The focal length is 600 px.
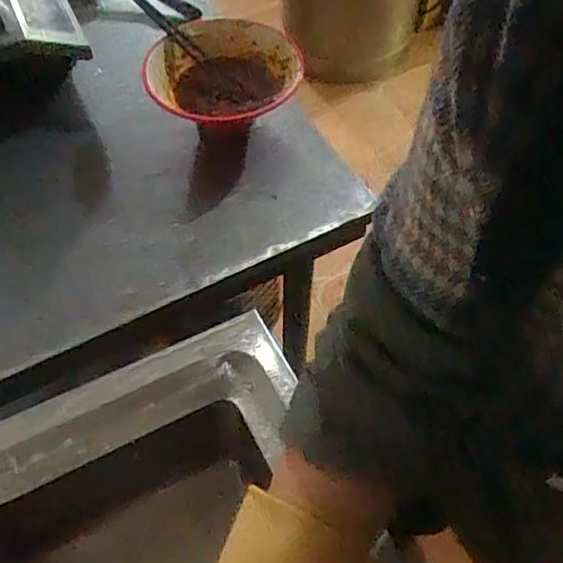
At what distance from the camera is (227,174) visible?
77.3cm

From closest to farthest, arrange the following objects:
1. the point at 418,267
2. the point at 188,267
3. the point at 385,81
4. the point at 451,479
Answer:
the point at 418,267 → the point at 451,479 → the point at 188,267 → the point at 385,81

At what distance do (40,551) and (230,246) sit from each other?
0.40m

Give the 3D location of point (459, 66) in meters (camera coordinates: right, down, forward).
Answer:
(0.068, -0.082, 0.226)

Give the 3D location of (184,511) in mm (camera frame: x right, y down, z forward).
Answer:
(-120, 285, 746)

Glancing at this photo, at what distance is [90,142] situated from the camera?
2.758ft

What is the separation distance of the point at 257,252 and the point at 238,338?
0.10m

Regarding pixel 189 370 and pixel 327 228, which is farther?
pixel 327 228

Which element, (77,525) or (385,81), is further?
(385,81)

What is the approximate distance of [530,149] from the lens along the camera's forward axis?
217 millimetres

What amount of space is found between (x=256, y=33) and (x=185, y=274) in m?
0.37

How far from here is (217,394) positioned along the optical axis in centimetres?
62.1

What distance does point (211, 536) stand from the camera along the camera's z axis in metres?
0.75

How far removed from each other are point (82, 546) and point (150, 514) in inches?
3.25

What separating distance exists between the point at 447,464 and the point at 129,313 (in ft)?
1.29

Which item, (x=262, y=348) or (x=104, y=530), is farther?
(x=104, y=530)

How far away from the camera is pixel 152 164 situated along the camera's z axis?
885 mm

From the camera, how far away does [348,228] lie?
733 millimetres

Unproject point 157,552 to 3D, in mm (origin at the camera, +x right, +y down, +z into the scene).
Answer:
(-150, 326, 726)

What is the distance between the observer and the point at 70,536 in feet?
2.26

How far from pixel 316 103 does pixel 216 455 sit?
58.55 inches

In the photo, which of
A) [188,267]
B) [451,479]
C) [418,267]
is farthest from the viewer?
[188,267]

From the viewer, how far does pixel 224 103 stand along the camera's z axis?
0.85 m
